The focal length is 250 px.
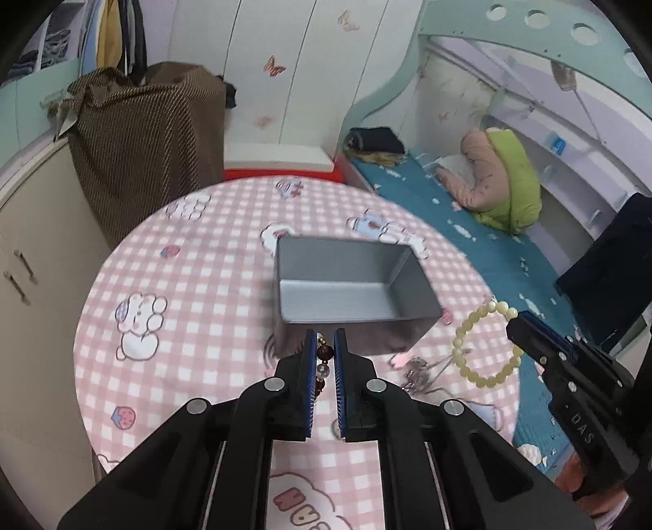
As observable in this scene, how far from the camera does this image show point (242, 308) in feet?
0.813

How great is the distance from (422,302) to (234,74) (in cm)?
150.5

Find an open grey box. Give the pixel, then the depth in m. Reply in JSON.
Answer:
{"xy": [346, 294], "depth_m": 0.290}

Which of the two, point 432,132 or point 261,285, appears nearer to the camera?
point 261,285

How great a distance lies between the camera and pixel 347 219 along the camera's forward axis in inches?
15.64

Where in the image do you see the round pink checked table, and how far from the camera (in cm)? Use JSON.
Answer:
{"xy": [196, 261], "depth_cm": 27.4}

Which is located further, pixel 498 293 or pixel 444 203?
pixel 444 203

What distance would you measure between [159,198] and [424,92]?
1706mm

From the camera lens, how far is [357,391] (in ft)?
0.247

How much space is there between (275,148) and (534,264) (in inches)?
67.70

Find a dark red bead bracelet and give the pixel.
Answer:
(325,353)

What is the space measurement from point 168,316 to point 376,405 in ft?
0.757

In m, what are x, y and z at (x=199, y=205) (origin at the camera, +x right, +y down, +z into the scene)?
(-0.198, -0.105, 0.346)

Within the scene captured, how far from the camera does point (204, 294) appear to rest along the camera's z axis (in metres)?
0.247

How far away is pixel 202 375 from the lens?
190mm

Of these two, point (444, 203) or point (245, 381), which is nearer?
point (245, 381)

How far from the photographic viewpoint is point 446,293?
332 millimetres

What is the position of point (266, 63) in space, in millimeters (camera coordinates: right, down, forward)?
(-342, -1171, 1015)

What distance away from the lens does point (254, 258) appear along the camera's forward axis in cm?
29.8

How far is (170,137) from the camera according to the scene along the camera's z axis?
1.843ft
